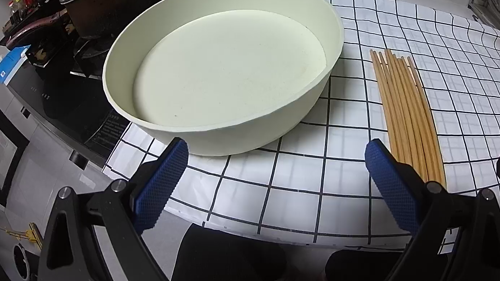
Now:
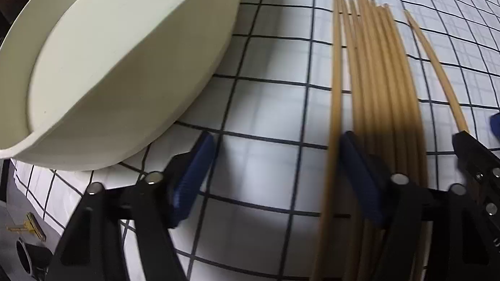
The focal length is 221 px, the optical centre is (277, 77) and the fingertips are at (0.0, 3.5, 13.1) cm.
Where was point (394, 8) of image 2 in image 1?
[407, 59]
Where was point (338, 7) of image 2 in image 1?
[374, 60]
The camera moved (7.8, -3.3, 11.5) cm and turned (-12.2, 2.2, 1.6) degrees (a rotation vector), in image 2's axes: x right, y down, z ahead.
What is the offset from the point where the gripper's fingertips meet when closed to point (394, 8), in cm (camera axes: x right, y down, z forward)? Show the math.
Match in image 1: (407, 59)
Lens distortion: too large to triangulate
Depth ≈ 18.8 cm
Right of the camera ≈ 11.5 cm
Down from the camera ≈ -6.8 cm
Offset = (right, down, depth) - fingertips = (11.5, -6.8, 18.8) - (0.0, 3.5, 13.1) = (11.5, -10.3, 5.7) cm
Between the fingers? no
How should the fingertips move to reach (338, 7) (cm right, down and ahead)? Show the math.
Match in image 1: (374, 60)
Lens distortion: too large to triangulate
Depth ≈ 18.6 cm
Right of the camera ≈ 5.5 cm
Down from the camera ≈ -6.3 cm
Offset = (right, down, depth) - fingertips = (5.5, -6.3, 18.6) - (0.0, 3.5, 13.1) = (5.5, -9.8, 5.5) cm
Between the fingers? no
